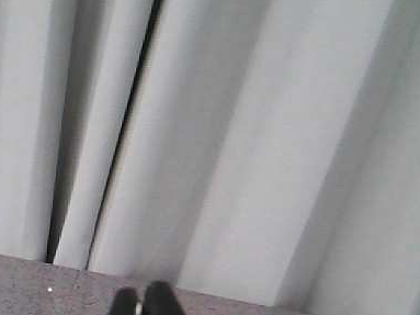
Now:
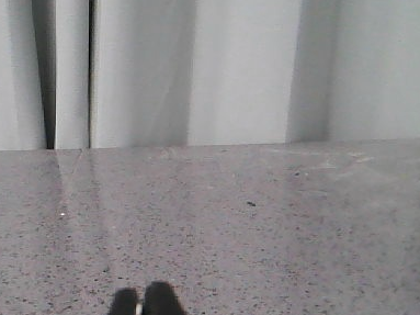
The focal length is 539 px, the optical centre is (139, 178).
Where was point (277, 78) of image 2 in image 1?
[279, 251]
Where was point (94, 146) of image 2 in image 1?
[91, 270]
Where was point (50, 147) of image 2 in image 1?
[49, 262]
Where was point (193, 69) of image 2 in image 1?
[202, 214]
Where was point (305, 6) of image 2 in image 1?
[321, 197]
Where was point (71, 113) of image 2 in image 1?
[76, 237]
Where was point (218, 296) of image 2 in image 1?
out of view
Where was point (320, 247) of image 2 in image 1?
out of view
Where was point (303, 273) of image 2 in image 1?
out of view
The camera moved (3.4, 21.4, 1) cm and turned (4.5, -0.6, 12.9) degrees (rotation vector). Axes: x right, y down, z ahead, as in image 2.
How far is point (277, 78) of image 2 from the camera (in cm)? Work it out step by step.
In image 1: (279, 251)
Lens distortion: small
Without the rotation = (279, 251) rotated by (-4.5, 0.6, -12.9) degrees = (304, 260)
Shift in y = 260 - 78 = 182 px
Pixels from centre = 260 - 178 = 82 px
Depth = (focal length * move down - pixels from centre * move ahead) / shift = (539 * 21.4 - 82 * 1) / 182 = (11534.6 - 82) / 182 = 11452.6 / 182 = 62.9 cm
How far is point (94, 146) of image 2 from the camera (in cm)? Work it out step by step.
In image 1: (91, 270)
Lens distortion: small
Without the rotation = (91, 270) rotated by (-4.5, 0.6, -12.9) degrees = (123, 322)
Shift in y = 322 - 146 = 176 px
Pixels from centre = 322 - 178 = 144 px
Depth = (focal length * move down - pixels from centre * move ahead) / shift = (539 * 21.4 - 144 * 1) / 176 = (11534.6 - 144) / 176 = 11390.6 / 176 = 64.7 cm
